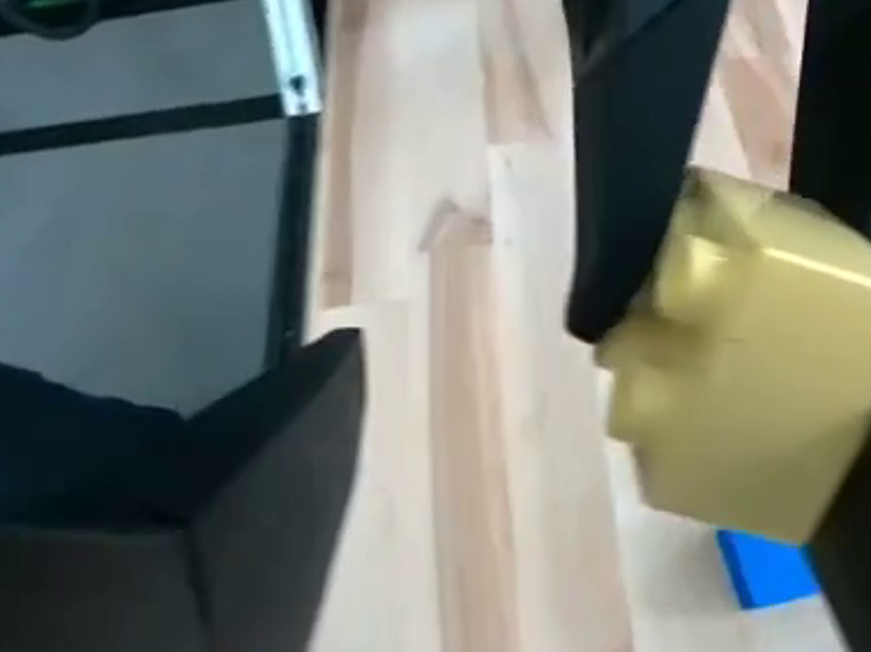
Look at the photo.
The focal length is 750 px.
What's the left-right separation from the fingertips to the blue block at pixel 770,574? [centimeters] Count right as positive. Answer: 8.4
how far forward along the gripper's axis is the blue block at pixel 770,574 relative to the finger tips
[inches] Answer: 4.4
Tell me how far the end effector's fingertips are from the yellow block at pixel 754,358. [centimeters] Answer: 3.9
